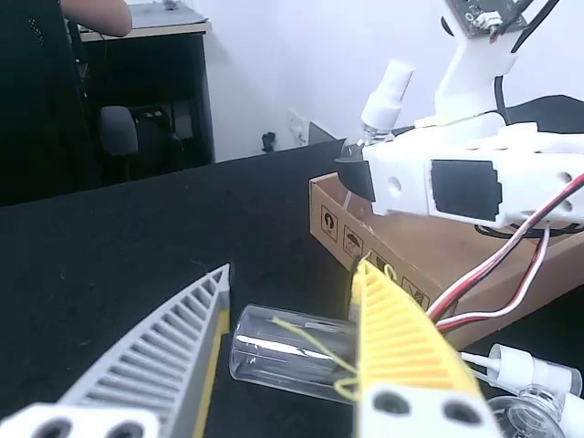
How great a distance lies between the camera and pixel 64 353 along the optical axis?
27.1 cm

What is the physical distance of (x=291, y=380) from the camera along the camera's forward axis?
23.0cm

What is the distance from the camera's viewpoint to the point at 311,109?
147.2cm

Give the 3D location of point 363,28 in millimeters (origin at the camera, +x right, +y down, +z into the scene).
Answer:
(221, -483, 1097)

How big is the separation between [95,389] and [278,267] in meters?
0.261

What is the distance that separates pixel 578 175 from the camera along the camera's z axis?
0.153m

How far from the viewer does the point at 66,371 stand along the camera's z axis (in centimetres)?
25.9

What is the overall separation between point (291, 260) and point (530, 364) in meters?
0.183

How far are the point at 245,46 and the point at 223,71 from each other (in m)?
0.129

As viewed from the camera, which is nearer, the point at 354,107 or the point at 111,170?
the point at 111,170

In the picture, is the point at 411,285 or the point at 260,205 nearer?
the point at 411,285

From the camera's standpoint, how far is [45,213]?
0.424 m

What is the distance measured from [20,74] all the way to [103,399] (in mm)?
648

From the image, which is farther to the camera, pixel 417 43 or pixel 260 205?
pixel 417 43

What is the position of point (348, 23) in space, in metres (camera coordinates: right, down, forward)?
(0.189, -0.521, 1.150)

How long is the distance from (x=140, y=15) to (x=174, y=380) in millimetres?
1780

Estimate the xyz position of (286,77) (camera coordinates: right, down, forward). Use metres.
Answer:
(0.028, -0.514, 1.581)

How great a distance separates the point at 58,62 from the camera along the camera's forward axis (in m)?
0.602

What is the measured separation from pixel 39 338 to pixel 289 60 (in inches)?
55.52

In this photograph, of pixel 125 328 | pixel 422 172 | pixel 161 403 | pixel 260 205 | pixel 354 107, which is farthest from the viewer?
pixel 354 107

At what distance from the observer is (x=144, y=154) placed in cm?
108.6

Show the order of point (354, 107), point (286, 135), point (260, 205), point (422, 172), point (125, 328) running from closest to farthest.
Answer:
point (422, 172) < point (125, 328) < point (260, 205) < point (354, 107) < point (286, 135)

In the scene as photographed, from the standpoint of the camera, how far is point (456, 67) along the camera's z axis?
0.698ft
